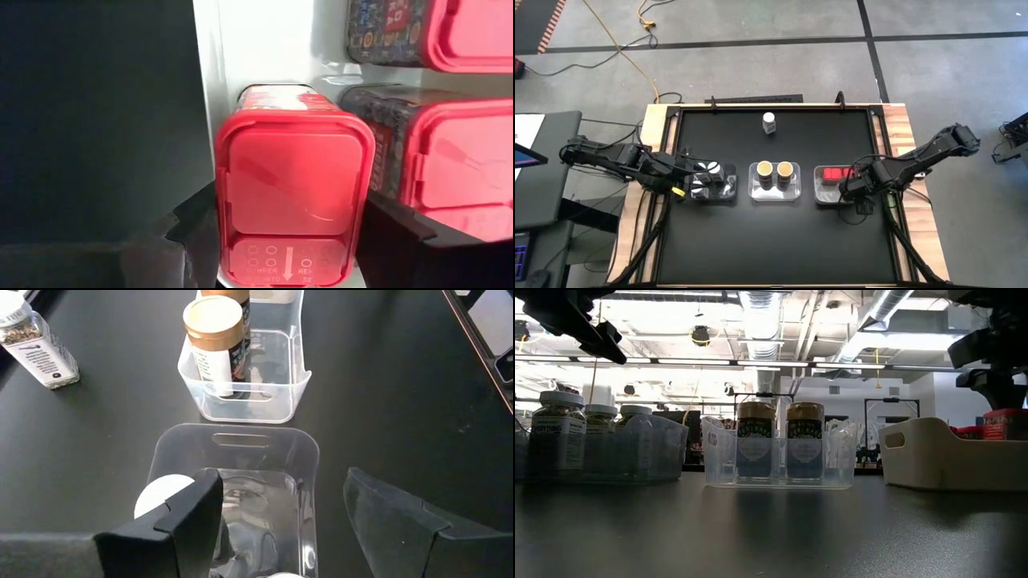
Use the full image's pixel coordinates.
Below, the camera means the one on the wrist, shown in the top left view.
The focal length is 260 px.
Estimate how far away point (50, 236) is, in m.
0.18
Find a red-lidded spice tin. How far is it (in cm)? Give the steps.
Location: (293, 199)
Edges: (215, 186), (368, 186)
Apparent size = 368 - 215 = 153 px
Actual size ≈ 4.6 cm
Distance = focal length · actual size / apparent size = 260 · 4.6 / 153 = 7.8 cm
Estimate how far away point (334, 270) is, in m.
0.09
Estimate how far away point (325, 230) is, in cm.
8.3
